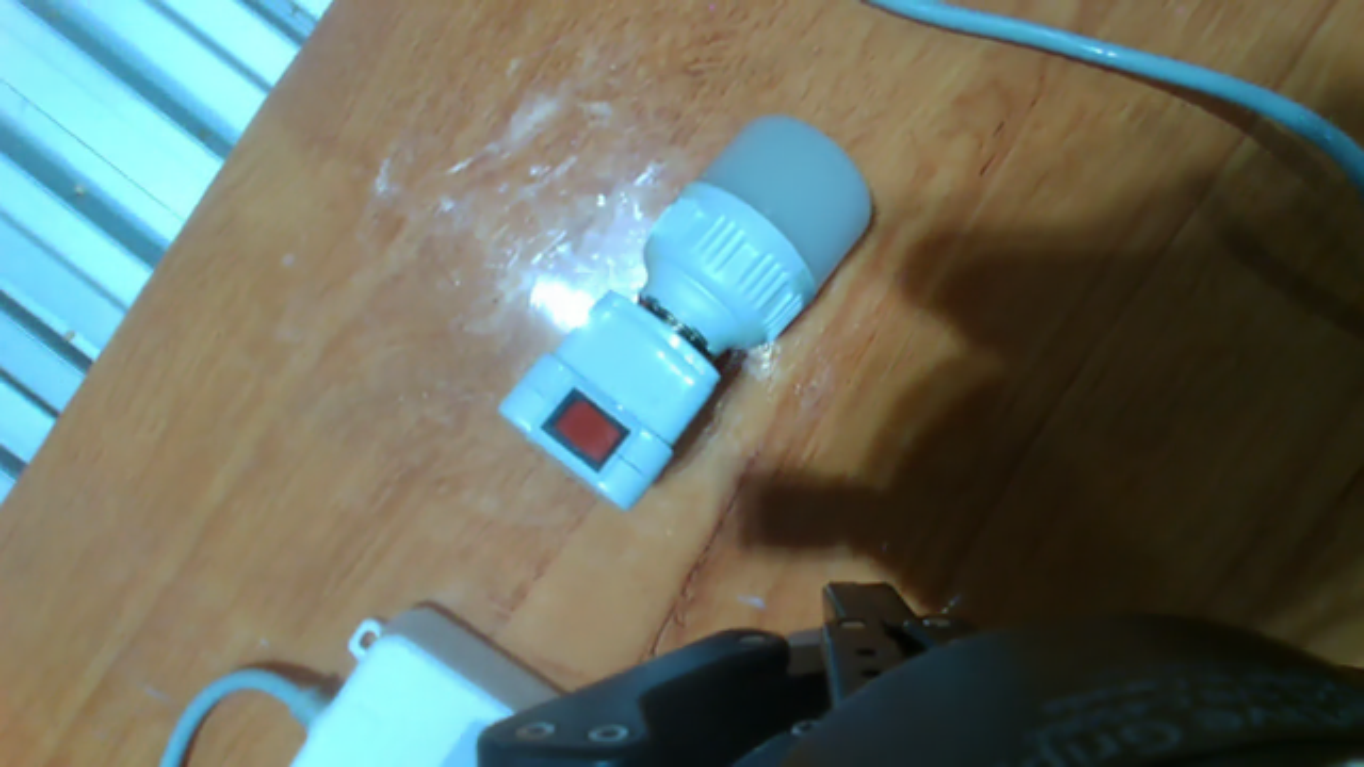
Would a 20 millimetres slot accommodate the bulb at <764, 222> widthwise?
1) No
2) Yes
1
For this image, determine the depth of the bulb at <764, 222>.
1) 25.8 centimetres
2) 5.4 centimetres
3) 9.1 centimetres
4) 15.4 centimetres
1
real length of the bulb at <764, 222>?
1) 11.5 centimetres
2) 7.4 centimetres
1
